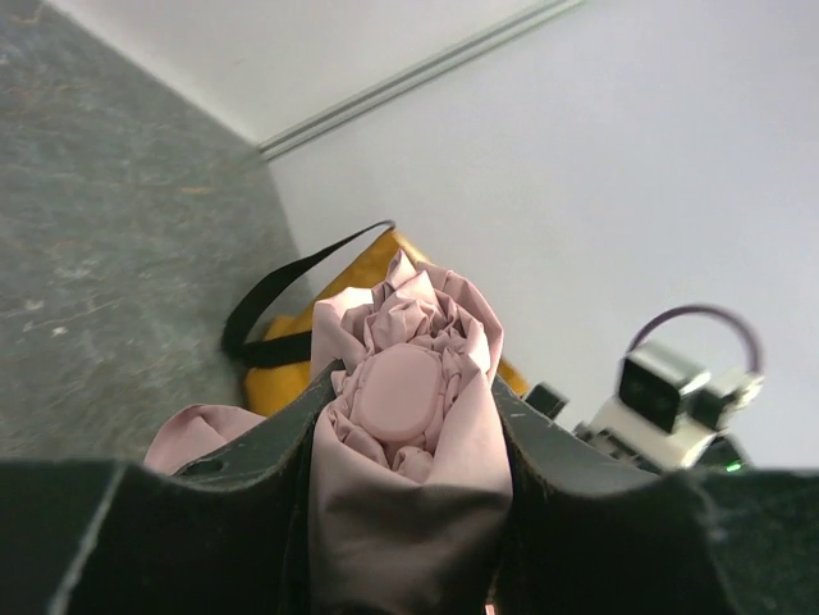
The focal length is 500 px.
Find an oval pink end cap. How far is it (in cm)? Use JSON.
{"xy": [397, 400], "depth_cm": 10.5}
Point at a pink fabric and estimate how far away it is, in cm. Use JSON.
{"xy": [411, 479], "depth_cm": 9.0}
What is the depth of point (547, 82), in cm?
84.6
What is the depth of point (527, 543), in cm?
7.1
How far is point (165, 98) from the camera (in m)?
0.64
